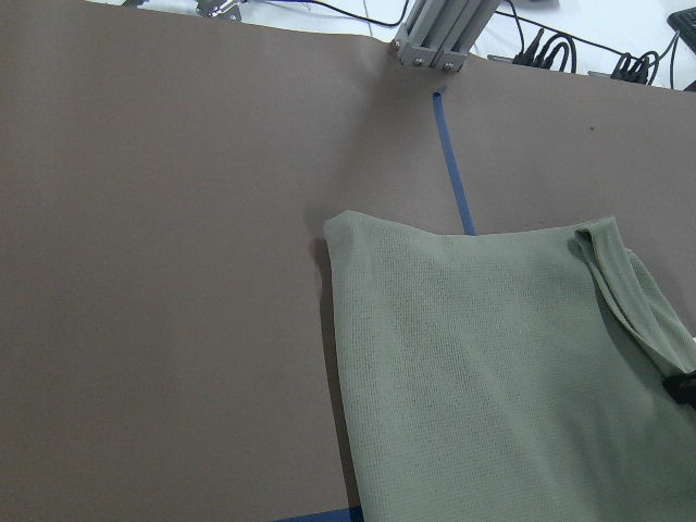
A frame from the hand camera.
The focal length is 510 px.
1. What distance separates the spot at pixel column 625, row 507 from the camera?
35.8 centimeters.
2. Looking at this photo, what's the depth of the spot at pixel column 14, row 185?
32.5 centimeters.
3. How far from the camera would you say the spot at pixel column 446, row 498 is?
32.2 centimeters.
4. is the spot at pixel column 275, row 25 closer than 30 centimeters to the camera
No.
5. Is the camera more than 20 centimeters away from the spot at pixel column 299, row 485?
Yes.
